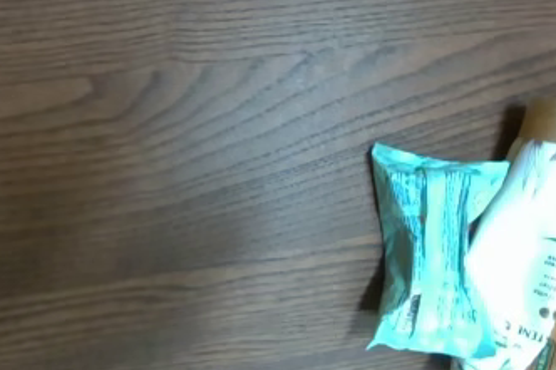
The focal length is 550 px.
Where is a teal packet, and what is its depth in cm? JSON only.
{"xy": [434, 193], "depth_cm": 32.5}
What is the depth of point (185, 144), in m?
0.333
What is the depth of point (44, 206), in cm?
32.5
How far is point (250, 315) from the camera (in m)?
0.355
